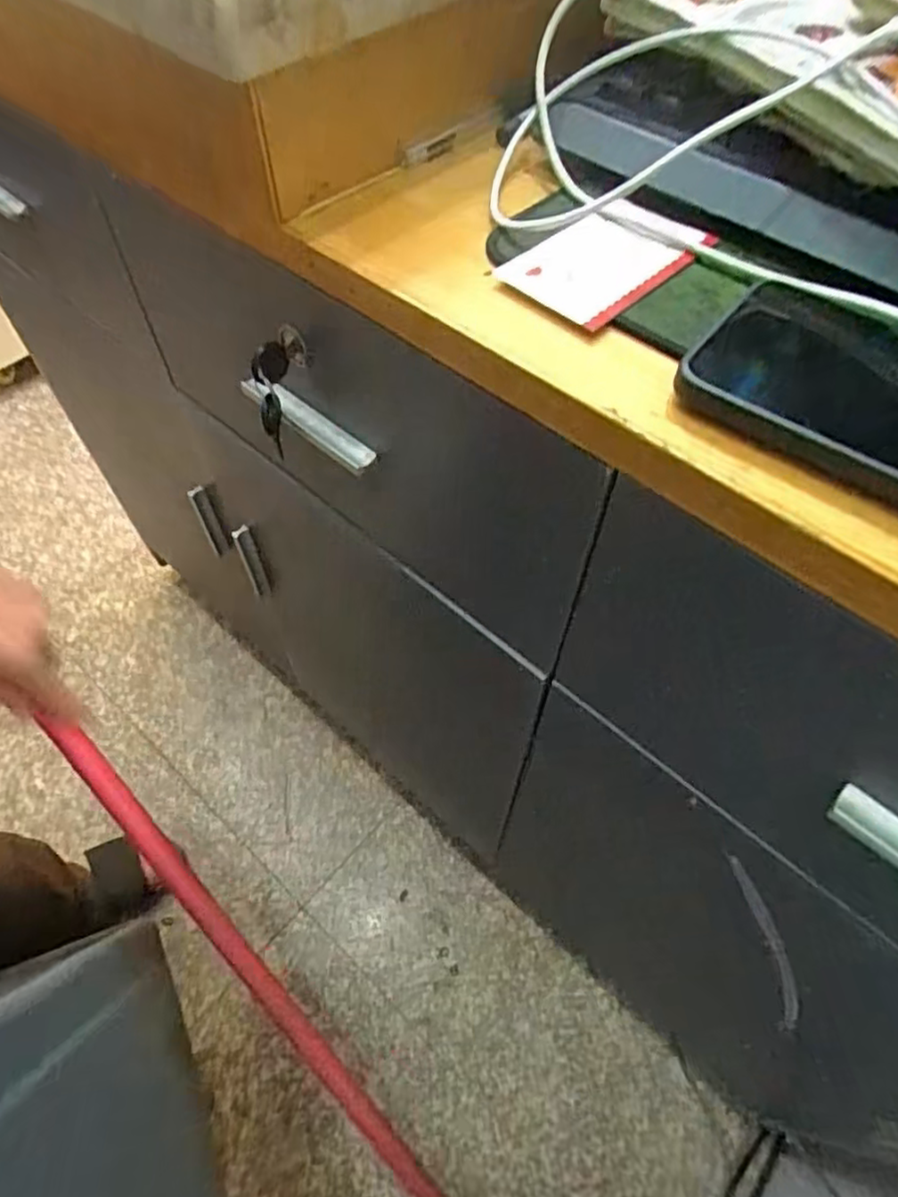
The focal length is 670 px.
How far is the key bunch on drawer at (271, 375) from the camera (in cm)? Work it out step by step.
Edge pixels: (290, 325), (282, 459)
Physical size ≈ 7.7 cm
Size in pixels = √((290 − 282)² + (459 − 325)²) = 134 px
Distance = focal length × physical size ÷ size in pixels = 670 × 7.7 ÷ 134 = 38.5 cm
